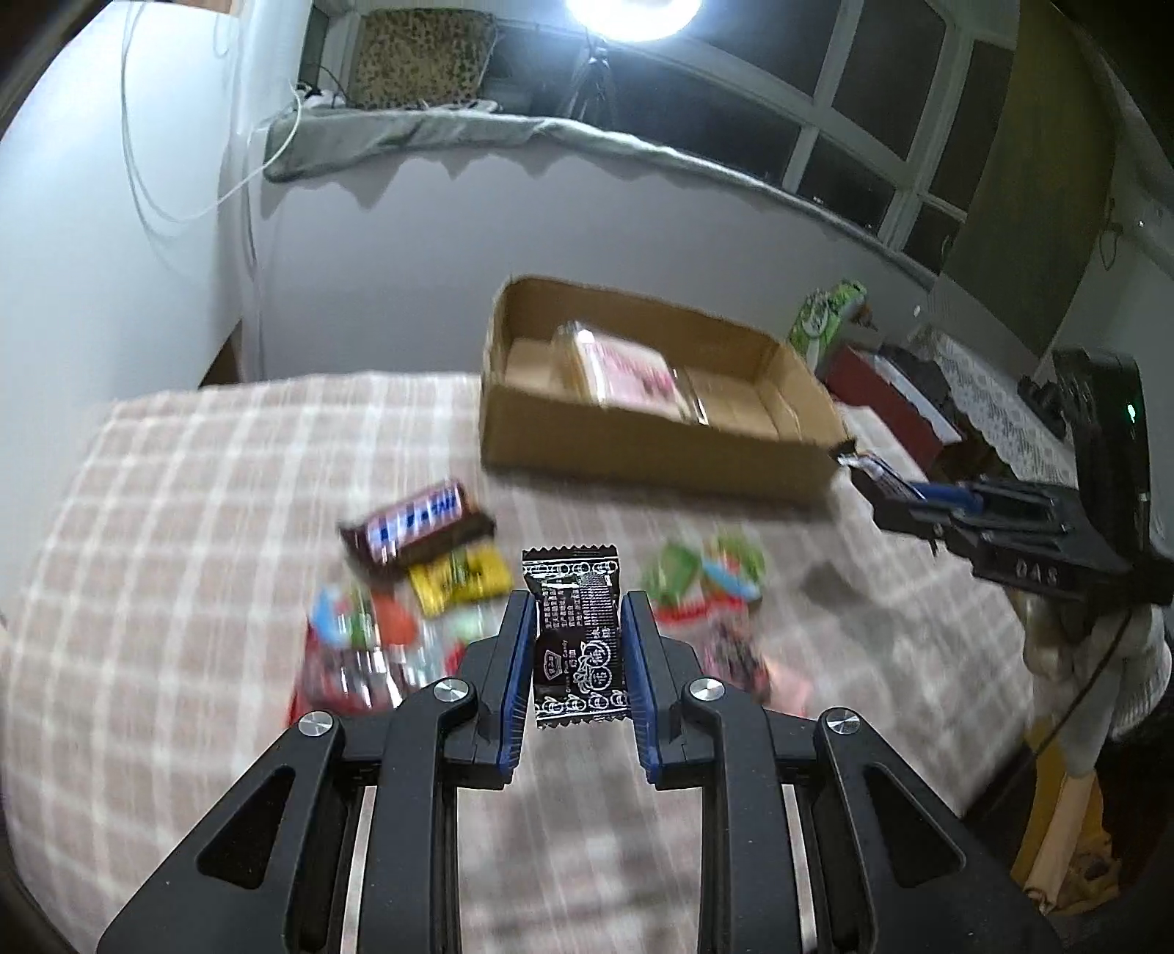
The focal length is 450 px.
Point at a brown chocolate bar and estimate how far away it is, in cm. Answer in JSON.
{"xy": [413, 531], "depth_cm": 20.7}
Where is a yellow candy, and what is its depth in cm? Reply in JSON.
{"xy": [470, 574], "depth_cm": 21.2}
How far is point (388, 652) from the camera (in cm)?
15.7
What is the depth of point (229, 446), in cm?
23.3
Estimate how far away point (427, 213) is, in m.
0.55
